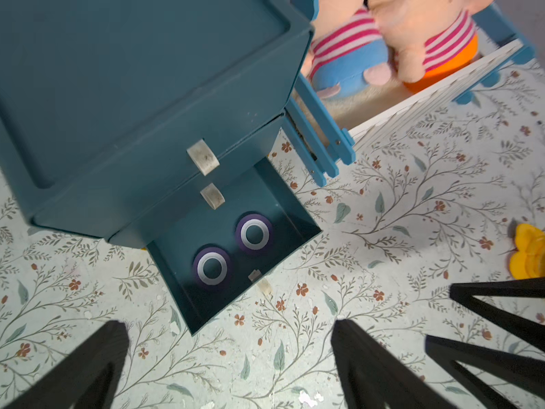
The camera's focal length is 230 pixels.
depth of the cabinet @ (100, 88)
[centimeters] 11.4
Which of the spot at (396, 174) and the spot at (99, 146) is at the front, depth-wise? spot at (99, 146)
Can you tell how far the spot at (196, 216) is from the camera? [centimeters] 31.5
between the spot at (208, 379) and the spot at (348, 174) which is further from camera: spot at (348, 174)
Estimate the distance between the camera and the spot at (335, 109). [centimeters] 31.8
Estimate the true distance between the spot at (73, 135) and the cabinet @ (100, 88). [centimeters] 2.9
